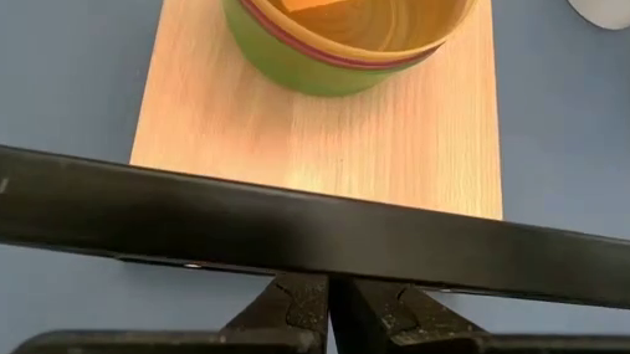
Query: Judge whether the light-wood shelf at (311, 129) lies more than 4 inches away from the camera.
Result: Yes
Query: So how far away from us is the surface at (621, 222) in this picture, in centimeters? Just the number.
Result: 35.8
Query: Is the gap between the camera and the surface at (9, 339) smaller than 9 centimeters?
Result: No
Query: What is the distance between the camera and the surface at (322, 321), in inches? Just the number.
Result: 2.5
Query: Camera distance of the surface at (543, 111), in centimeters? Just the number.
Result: 36.4
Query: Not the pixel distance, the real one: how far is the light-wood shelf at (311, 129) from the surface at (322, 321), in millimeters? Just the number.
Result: 166
